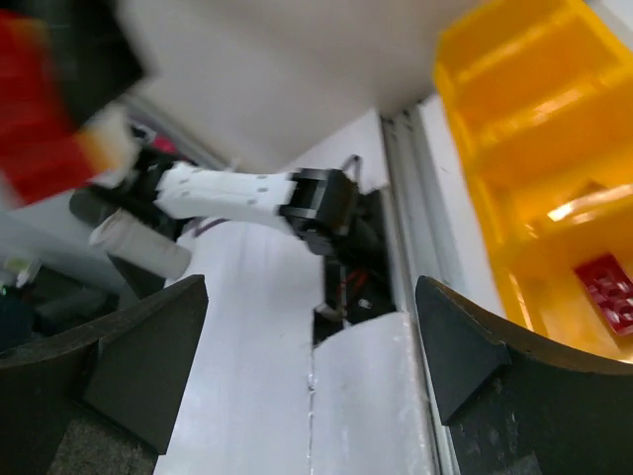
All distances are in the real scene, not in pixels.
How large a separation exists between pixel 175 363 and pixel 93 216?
9.551 ft

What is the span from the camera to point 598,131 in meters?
0.370

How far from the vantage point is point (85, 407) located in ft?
0.246

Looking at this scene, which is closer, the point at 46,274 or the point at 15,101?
the point at 15,101

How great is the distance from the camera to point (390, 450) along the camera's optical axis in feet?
1.246

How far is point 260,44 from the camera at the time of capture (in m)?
0.610

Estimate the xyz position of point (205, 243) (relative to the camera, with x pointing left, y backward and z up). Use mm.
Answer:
(275, -891, -21)

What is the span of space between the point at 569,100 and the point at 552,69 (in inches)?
4.76

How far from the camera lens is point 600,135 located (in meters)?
0.374

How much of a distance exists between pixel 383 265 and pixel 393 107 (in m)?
0.329

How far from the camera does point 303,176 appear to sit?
1.485ft

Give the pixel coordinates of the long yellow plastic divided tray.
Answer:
(514, 109)

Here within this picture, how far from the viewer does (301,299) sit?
1.921ft

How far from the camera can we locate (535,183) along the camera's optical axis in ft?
1.380

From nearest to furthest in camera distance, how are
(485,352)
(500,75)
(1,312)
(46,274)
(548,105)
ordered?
(485,352) → (548,105) → (500,75) → (1,312) → (46,274)

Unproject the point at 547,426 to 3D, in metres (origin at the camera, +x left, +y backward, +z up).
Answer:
(-0.035, -0.061, -0.030)

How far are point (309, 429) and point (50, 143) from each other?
1.378 ft

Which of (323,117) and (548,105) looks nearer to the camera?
(548,105)
